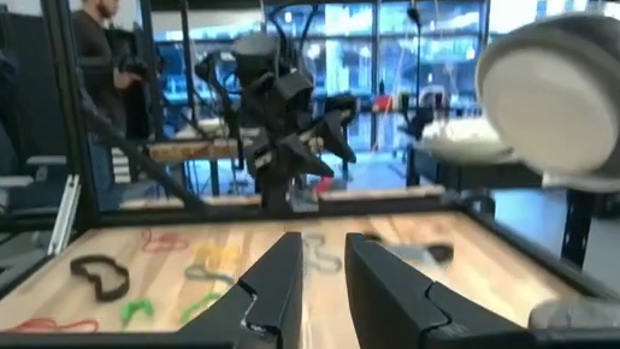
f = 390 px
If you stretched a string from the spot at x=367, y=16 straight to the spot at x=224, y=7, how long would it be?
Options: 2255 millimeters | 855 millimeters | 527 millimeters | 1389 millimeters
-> 1389 millimeters
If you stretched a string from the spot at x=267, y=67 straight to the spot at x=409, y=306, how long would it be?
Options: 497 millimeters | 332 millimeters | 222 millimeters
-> 497 millimeters
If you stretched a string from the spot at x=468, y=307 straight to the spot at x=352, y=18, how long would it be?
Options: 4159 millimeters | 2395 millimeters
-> 4159 millimeters
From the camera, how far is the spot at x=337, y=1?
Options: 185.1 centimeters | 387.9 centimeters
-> 387.9 centimeters
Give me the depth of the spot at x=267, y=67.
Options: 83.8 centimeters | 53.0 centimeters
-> 53.0 centimeters
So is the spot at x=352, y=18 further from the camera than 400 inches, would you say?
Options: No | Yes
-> No
